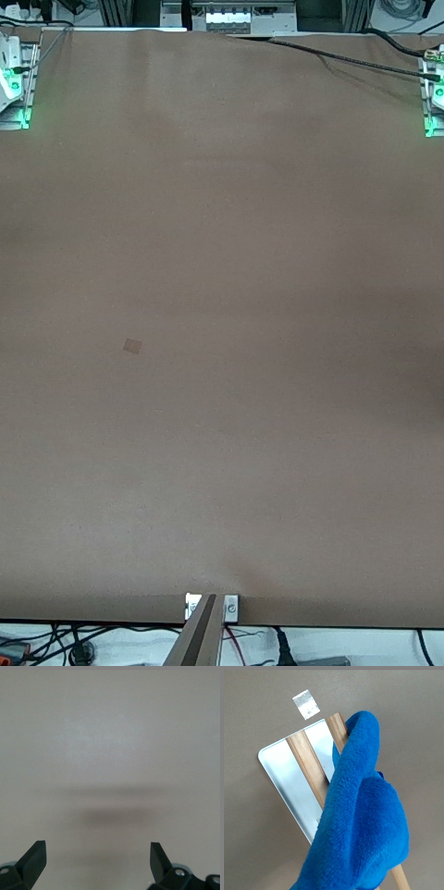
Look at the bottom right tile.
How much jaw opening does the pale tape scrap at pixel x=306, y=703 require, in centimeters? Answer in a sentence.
Side to side, the width of the pale tape scrap at pixel x=306, y=703 is about 2.3 cm.
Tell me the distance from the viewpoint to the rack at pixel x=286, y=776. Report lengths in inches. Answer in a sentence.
From the lens, the rack at pixel x=286, y=776 is about 10.9 in away.
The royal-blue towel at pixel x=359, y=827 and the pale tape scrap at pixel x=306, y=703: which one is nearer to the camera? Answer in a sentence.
Depth-wise, of the royal-blue towel at pixel x=359, y=827 and the pale tape scrap at pixel x=306, y=703, the nearer is the royal-blue towel.
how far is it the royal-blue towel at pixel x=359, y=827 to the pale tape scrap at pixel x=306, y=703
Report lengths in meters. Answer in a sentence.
The Euclidean distance from the royal-blue towel at pixel x=359, y=827 to the pale tape scrap at pixel x=306, y=703 measures 0.205 m.
